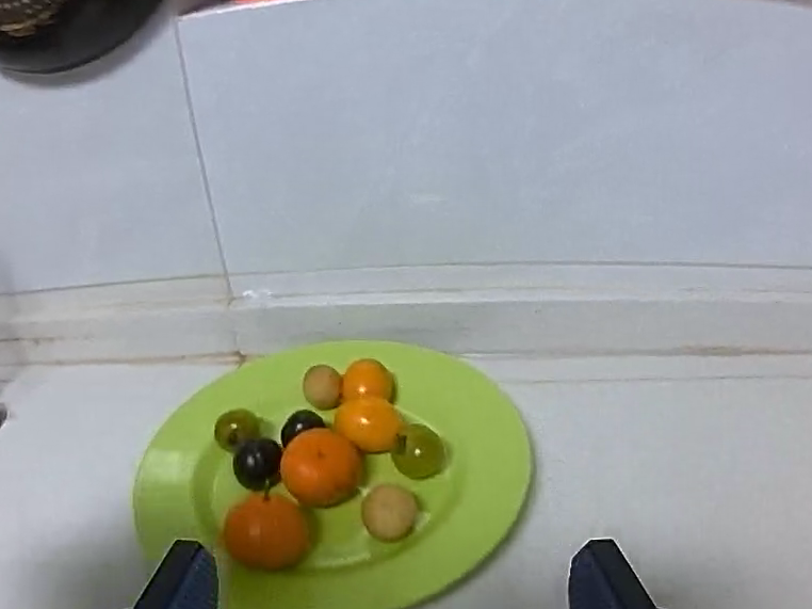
Which one is physically more compact, the orange located at (x=321, y=464) or the green plate located at (x=351, y=579)? Format: JSON -> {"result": "orange"}
The green plate located at (x=351, y=579) is the goal: which vertical direction on screen gets the orange located at (x=321, y=464) there? Format: JSON -> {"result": "down"}
